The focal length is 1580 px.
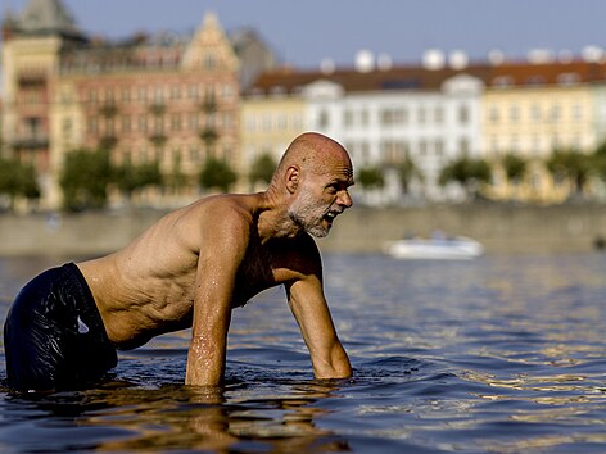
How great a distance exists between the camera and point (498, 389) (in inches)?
417

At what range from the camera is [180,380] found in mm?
10752

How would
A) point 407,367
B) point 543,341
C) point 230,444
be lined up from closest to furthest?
1. point 230,444
2. point 407,367
3. point 543,341

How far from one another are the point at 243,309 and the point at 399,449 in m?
16.6

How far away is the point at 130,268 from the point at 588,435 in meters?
2.90

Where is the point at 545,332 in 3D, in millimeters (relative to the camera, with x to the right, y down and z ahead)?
(2704, 1184, 17661)

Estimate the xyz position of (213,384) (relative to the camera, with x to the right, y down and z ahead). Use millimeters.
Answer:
(-506, 892, 8930)

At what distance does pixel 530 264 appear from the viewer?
57470 mm

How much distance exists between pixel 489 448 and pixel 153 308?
2580 millimetres

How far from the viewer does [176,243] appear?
9035 millimetres

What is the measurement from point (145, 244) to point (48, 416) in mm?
1236

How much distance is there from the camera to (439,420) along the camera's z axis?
29.1 feet

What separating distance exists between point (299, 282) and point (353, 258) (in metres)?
63.1

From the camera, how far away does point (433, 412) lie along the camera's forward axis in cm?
924

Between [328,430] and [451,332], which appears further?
[451,332]

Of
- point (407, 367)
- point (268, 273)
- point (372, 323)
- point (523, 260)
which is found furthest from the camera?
point (523, 260)

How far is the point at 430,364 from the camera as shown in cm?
1261

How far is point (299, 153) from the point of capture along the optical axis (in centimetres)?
888

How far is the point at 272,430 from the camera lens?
8.26 meters

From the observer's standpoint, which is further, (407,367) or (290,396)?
(407,367)

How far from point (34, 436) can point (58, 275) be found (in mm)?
1852

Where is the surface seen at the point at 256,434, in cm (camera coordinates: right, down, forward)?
(-24, 107, 809)

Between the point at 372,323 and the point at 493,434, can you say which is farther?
the point at 372,323
